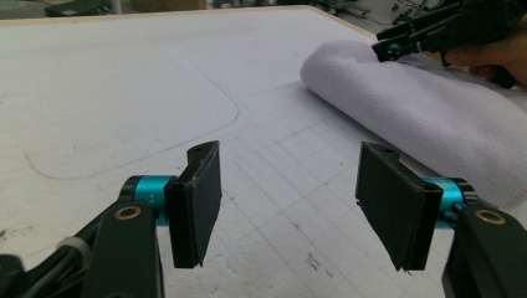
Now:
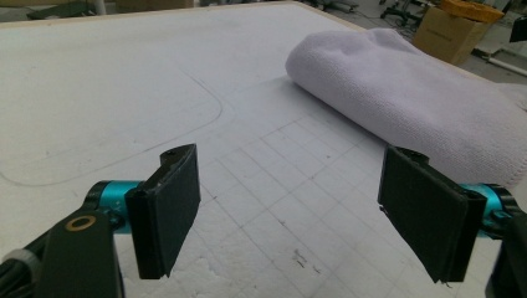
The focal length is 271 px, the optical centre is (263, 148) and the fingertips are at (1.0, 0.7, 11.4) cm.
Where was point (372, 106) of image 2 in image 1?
[386, 114]
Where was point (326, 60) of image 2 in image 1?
[340, 68]
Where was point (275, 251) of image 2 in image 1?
[289, 253]
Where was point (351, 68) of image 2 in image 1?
[364, 76]
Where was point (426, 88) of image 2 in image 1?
[440, 98]
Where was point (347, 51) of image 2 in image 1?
[360, 59]
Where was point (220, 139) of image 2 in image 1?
[237, 142]
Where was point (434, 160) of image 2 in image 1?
[449, 168]
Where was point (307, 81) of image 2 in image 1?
[321, 88]
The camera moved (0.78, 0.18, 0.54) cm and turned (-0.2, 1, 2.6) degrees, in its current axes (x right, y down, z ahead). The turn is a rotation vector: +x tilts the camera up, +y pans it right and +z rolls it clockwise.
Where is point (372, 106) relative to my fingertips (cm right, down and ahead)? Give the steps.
In image 1: (386, 114)
Lens distortion: small
Without the rotation = (386, 114) rotated by (0.2, -1, -2.6) degrees = (379, 108)
Shift in x = 379 - 372 = 7 px, too small to triangulate
Estimated depth ≈ 20.8 cm
Right of the camera = (x - centre x) · depth / focal length = (372 - 263) · 20.8 / 271 = 8.4 cm
Down from the camera = (y - centre y) · depth / focal length = (106 - 148) · 20.8 / 271 = -3.2 cm
From the fingertips = (right, down, depth) - fingertips = (8.4, -3.2, 20.8) - (1.0, 0.7, 11.4) = (7.4, -3.9, 9.4) cm
Between the fingers? no
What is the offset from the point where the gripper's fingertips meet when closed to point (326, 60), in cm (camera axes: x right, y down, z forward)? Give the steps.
In image 1: (340, 68)
Lens distortion: small
Without the rotation = (340, 68) rotated by (0.2, -1, -2.6) degrees = (331, 64)
Shift in x = 331 - 326 = 5 px, too small to triangulate
Estimated depth ≈ 23.0 cm
Right of the camera = (x - centre x) · depth / focal length = (326 - 263) · 23.0 / 271 = 5.3 cm
Down from the camera = (y - centre y) · depth / focal length = (60 - 148) · 23.0 / 271 = -7.5 cm
From the fingertips = (right, down, depth) - fingertips = (5.3, -7.5, 23.0) - (1.0, 0.7, 11.4) = (4.3, -8.2, 11.6) cm
Between the fingers? no
